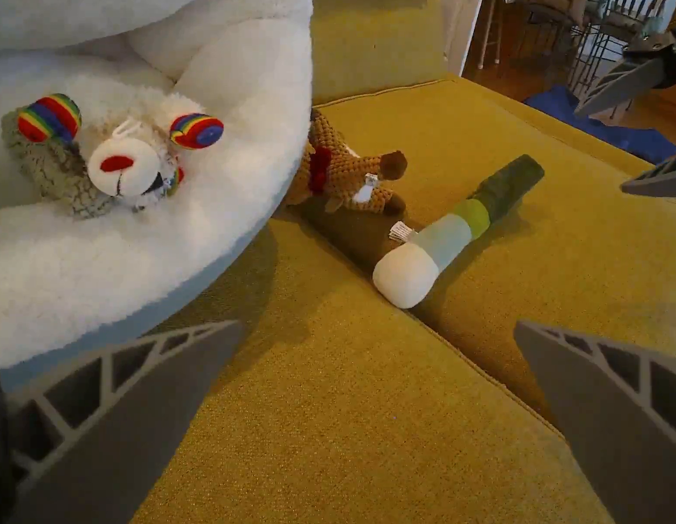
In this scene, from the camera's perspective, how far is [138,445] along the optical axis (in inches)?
3.08

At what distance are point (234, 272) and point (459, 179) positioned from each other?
0.335 metres

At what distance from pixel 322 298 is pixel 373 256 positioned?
4.58 inches

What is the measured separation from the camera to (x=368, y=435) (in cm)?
29.5

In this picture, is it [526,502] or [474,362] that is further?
[474,362]

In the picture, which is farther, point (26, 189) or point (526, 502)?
point (26, 189)

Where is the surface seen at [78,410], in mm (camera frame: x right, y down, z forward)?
(-48, 28, 76)

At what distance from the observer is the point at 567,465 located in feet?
0.978

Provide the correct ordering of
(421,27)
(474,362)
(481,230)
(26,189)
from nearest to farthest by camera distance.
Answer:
(26,189) → (474,362) → (481,230) → (421,27)

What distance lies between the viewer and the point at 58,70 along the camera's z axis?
36.1 cm

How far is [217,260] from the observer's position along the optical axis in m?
0.293

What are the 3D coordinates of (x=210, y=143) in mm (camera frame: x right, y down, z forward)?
(-81, -73, 263)

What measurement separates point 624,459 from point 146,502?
0.267m

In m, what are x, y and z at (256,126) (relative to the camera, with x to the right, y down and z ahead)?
(-0.064, -0.103, 0.320)

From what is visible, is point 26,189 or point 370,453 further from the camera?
point 26,189

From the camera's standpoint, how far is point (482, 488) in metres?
0.274

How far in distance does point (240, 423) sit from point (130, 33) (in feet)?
1.254

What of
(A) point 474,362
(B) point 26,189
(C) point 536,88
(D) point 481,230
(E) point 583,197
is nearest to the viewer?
(B) point 26,189

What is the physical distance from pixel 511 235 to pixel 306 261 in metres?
0.248

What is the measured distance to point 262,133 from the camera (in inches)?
12.59

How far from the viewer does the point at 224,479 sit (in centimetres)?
26.4

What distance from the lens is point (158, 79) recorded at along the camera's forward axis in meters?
0.420

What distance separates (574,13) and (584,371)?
3.490 meters
